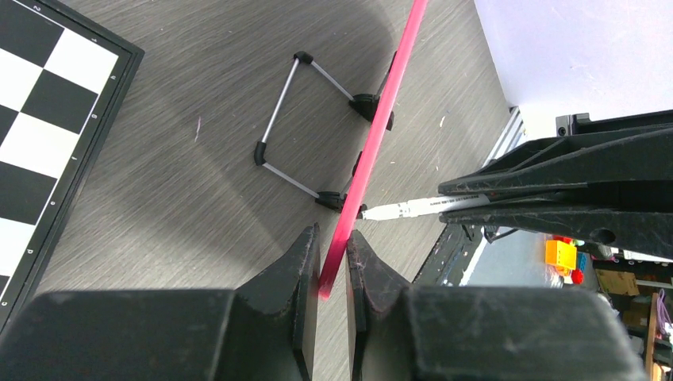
I need to know whether the board at pixel (68, 63) is less than 40cm from the hand's fingertips. yes
Tell me if the tool tip is pointed at the white marker at pixel (421, 206) with no more than 3cm of miss. no
Estimate the camera's range to the white marker at pixel (421, 206). Report lengths in cm. Depth: 19.7cm.
